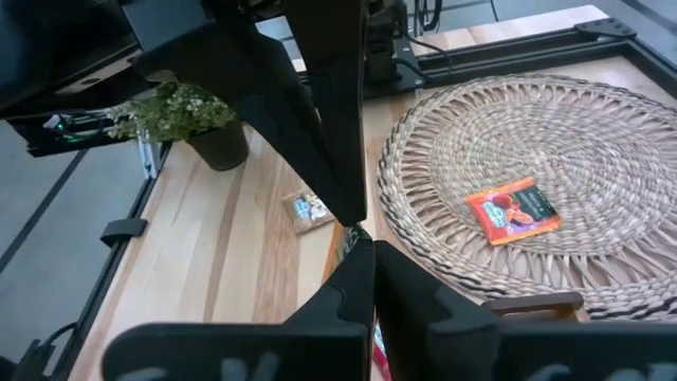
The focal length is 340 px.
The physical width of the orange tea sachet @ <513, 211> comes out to 7.5 cm.
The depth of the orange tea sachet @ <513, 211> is 35.7 cm.
